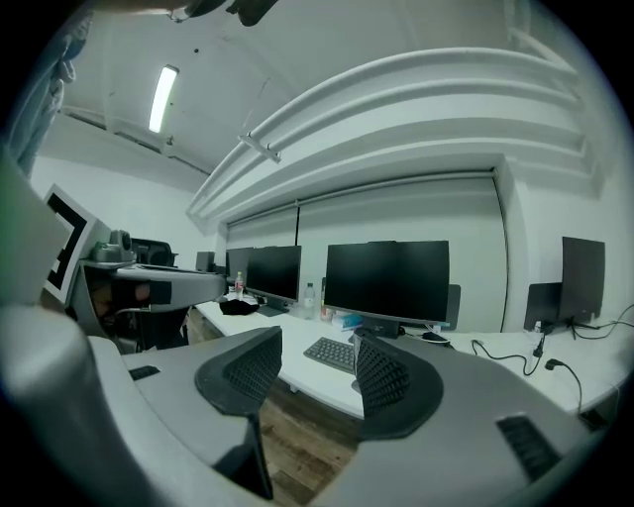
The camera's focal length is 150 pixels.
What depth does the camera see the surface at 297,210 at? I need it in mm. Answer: I'd say 1558 millimeters.
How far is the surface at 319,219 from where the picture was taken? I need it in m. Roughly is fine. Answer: Somewhere near 1.38 meters.
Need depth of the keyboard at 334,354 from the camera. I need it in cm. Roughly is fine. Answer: Around 44 centimeters.
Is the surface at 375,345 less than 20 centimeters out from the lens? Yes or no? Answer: Yes
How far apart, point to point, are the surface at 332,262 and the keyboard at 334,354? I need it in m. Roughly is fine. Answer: Somewhere around 0.40 meters.
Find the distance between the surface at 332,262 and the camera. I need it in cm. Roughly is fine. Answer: Close to 72 centimeters.
